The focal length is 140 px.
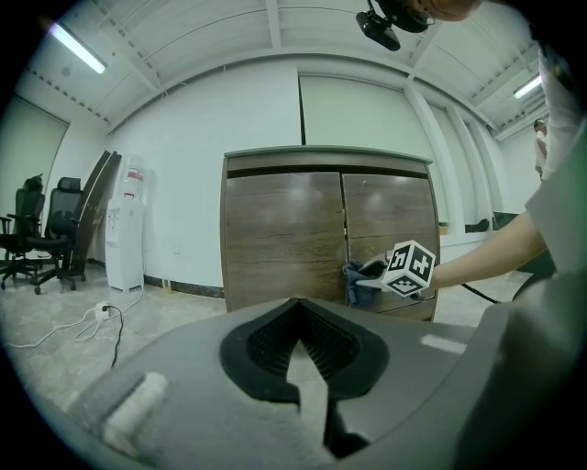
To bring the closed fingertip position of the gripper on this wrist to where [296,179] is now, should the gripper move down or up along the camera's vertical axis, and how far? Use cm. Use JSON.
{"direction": "up", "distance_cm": 21.0}

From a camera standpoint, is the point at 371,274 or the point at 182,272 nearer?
the point at 371,274

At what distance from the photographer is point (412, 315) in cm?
35.1

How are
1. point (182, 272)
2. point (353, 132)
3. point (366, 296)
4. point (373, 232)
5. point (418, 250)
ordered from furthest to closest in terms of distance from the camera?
point (353, 132)
point (182, 272)
point (373, 232)
point (366, 296)
point (418, 250)

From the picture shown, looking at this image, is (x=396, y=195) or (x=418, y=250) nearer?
(x=418, y=250)

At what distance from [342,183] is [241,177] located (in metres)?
0.312

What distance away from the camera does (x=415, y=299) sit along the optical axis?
252 mm

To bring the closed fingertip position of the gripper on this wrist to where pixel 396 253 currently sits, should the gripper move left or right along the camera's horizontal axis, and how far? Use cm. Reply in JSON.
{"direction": "right", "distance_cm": 20.1}

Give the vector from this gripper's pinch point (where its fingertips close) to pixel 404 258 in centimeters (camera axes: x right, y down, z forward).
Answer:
(19.0, -0.6, 9.4)

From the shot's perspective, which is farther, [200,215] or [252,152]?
[200,215]

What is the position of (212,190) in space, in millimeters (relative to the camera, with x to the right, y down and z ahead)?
(-631, -323, 969)

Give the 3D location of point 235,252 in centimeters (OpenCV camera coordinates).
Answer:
(-17.2, 6.3, 39.2)

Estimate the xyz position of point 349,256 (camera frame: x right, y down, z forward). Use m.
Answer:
(0.165, 0.072, 0.383)

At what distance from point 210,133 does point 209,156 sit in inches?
10.53

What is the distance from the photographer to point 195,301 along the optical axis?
0.828 m

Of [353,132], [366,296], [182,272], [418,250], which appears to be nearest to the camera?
[418,250]

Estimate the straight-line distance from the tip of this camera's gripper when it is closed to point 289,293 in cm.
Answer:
30.3

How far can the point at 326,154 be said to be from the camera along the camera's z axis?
1.298 ft

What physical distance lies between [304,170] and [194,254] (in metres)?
1.044

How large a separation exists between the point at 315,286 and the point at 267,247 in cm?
18.2

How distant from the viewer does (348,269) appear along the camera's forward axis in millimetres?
360

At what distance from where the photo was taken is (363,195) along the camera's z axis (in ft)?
1.274

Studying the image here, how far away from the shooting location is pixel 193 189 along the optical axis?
975 mm

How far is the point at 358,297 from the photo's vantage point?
0.339 meters

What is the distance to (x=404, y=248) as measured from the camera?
220 millimetres

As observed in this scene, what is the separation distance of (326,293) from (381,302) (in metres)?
0.187

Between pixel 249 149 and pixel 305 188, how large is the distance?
0.750 feet
